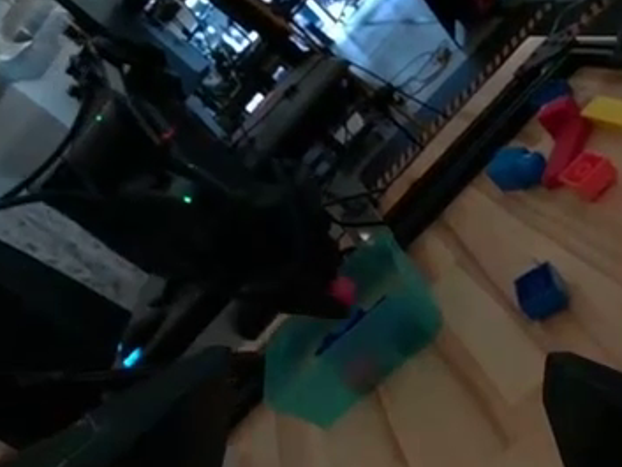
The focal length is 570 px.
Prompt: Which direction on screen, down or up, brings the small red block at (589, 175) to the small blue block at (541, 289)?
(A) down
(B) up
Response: A

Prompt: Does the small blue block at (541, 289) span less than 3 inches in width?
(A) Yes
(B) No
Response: A

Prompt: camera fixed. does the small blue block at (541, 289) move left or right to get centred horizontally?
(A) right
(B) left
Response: B

